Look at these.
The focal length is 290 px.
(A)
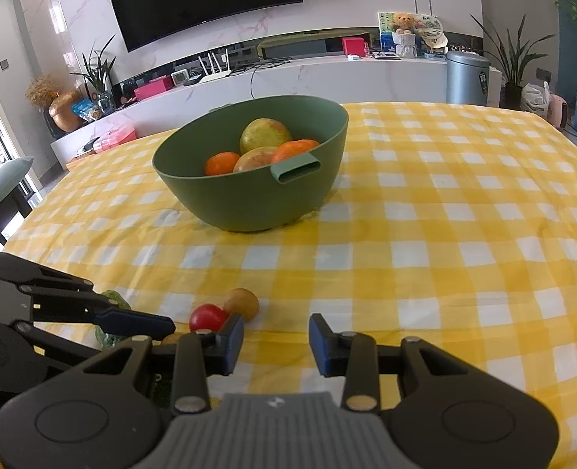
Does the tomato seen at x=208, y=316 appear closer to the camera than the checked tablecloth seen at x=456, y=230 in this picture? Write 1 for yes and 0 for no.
1
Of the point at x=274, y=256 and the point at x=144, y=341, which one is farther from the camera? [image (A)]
The point at x=274, y=256
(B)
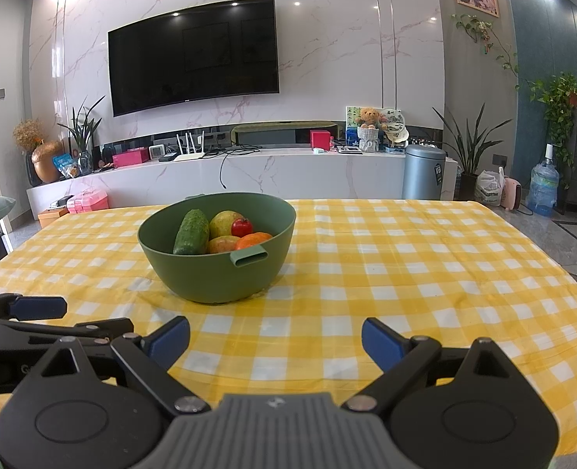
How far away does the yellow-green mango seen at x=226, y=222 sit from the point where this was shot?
389 millimeters
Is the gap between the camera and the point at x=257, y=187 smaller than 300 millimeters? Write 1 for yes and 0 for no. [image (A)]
1
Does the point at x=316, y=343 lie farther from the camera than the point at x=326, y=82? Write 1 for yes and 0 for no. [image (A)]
0
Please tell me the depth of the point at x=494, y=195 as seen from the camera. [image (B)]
1736 millimeters
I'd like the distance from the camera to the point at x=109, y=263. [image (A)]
279 millimeters
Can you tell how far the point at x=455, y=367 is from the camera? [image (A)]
66 millimeters
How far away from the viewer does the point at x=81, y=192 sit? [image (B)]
1798 millimeters
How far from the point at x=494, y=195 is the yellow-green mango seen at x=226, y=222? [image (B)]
2104 millimeters
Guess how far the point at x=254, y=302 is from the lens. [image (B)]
326 millimeters
